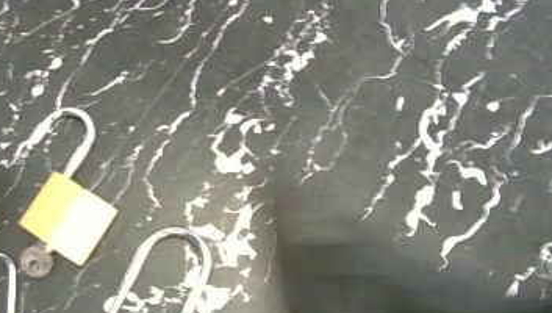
(1) What's the distance from my viewpoint to the point at 49,25?
Solution: Roughly 17.5 inches.
(2) Find the distance between the point at 274,86 and the camera.
Solution: Roughly 17.8 inches.
(3) The point at 454,312 — depth?
Solution: Roughly 2.7 inches.
(4) Would you say the point at 171,99 sits under 40 inches away from the camera?
Solution: Yes.
